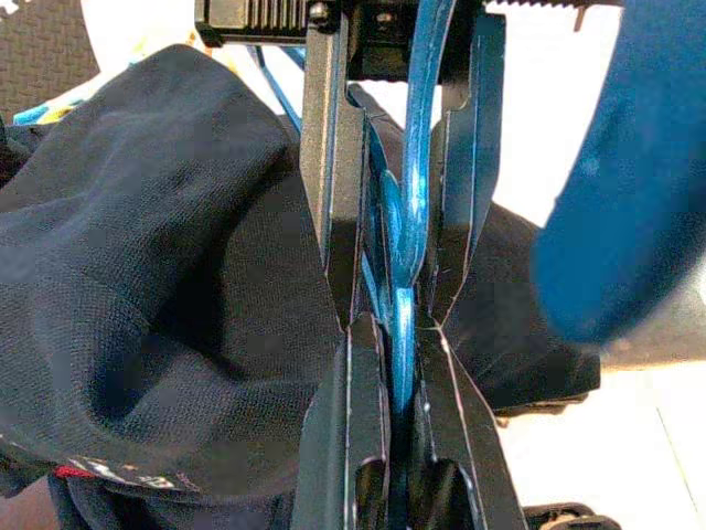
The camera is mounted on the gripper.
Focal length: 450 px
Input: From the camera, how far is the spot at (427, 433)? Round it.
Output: 0.07m
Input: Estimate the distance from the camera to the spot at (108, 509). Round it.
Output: 0.22m
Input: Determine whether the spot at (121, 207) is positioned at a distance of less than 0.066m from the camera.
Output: no
